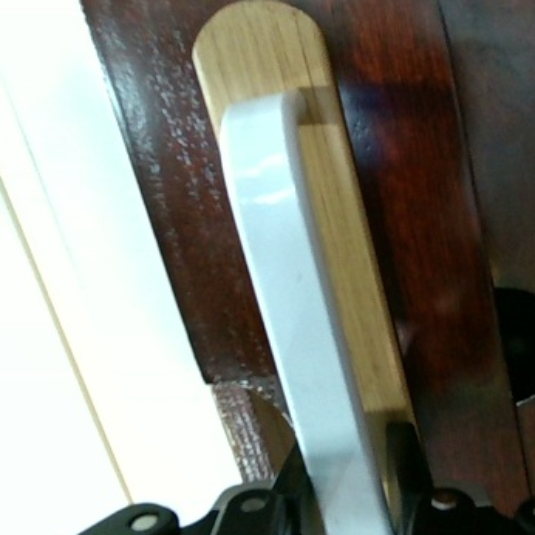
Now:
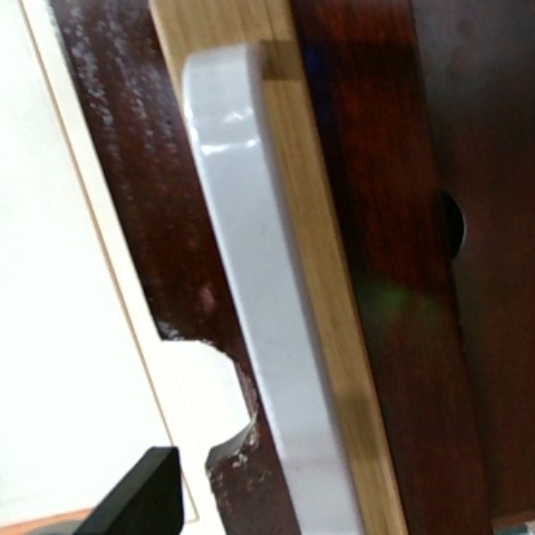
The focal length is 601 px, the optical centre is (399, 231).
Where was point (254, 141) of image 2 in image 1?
moved
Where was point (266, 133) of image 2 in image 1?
moved
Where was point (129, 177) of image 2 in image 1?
moved
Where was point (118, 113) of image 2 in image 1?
moved
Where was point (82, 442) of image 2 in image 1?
out of view
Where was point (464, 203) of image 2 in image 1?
out of view
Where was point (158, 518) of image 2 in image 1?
on the gripper
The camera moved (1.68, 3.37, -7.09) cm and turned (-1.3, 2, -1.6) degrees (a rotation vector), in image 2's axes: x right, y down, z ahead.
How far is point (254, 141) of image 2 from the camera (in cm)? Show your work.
In image 1: it moved, so can't triangulate
Depth ≈ 10.9 cm
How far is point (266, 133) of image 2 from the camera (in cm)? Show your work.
In image 1: it moved, so can't triangulate
Depth ≈ 11.0 cm
